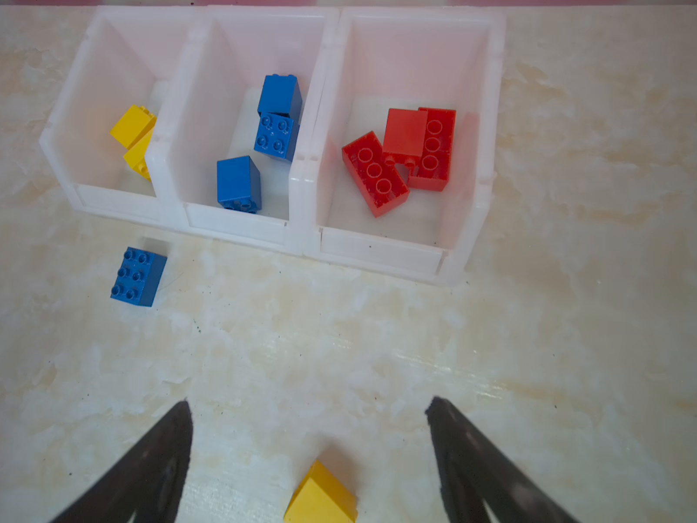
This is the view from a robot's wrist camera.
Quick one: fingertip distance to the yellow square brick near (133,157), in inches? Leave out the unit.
11.7

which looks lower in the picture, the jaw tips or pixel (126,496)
pixel (126,496)

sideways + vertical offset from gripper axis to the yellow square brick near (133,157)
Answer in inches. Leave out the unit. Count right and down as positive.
(-6.8, -1.3)

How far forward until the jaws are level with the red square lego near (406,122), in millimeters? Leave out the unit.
196

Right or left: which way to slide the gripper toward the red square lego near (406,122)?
right

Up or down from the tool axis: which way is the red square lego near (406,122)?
up

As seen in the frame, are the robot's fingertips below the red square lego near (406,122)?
yes

